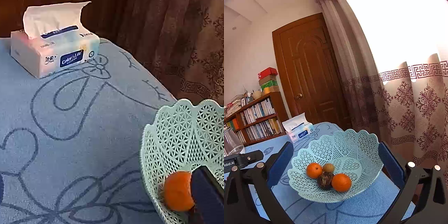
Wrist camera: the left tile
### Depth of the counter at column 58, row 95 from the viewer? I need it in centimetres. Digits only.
35.1

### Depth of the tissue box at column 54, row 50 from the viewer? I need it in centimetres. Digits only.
37.2

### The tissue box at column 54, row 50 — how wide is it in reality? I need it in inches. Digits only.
5.3

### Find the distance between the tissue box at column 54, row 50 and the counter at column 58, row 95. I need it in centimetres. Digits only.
7.2

